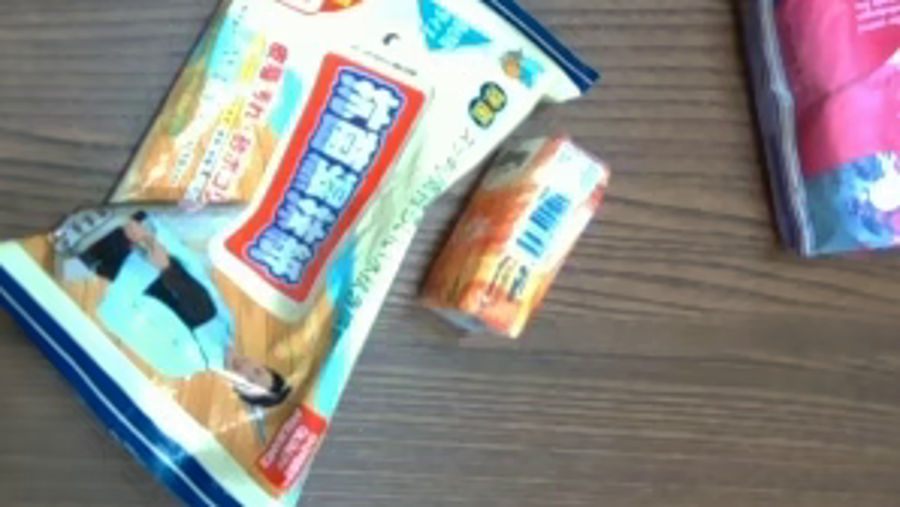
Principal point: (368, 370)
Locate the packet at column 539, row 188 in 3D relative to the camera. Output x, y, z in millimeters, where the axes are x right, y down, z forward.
63, -67, 359
